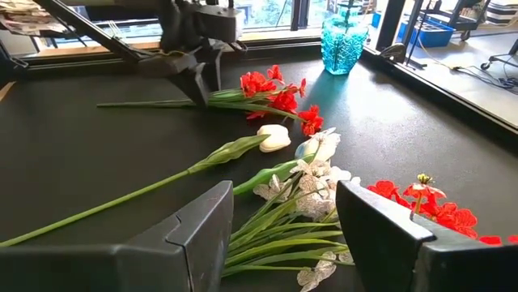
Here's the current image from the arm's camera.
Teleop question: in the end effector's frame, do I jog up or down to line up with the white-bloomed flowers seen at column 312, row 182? Down
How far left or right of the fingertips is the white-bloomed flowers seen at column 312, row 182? 0.029 m right
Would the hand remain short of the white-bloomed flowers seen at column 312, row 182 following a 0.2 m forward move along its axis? No
